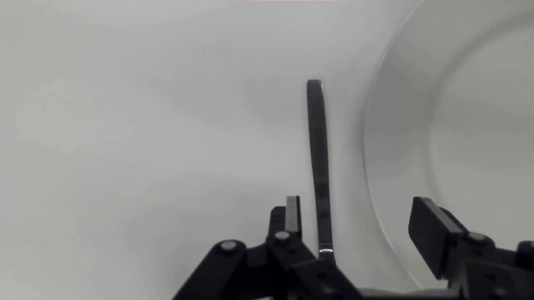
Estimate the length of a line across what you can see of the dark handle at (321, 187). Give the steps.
Physical size ~ 11.3 cm
Edge pixels: (314, 79), (325, 249)
Apparent size = sqrt((325 - 314)**2 + (249 - 79)**2) = 170 px
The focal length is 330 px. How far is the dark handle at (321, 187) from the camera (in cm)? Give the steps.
Depth = focal length * physical size / apparent size = 330 * 11.3 / 170 = 21.9 cm
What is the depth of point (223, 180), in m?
0.22
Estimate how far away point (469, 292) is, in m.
0.09
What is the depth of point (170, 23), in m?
0.23
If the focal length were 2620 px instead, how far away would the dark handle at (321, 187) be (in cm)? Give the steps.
Depth = focal length * physical size / apparent size = 2620 * 11.3 / 170 = 174.2 cm
